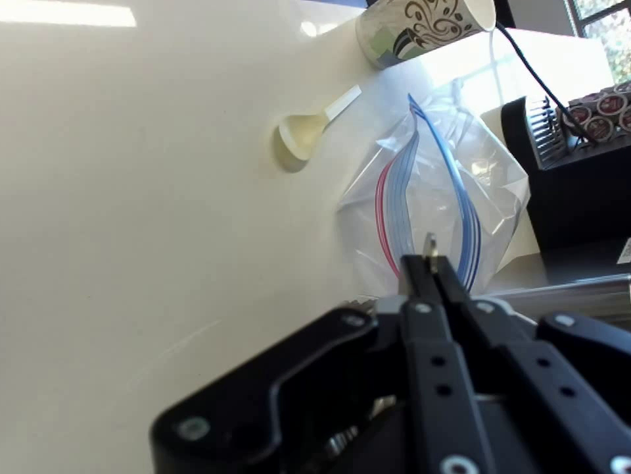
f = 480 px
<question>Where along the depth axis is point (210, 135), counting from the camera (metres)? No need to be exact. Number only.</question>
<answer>0.32</answer>
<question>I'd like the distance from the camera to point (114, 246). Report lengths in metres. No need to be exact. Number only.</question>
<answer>0.26</answer>
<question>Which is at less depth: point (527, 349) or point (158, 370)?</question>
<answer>point (527, 349)</answer>
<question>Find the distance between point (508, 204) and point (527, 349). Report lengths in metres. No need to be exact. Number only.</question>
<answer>0.31</answer>
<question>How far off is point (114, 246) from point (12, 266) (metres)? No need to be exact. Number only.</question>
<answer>0.05</answer>
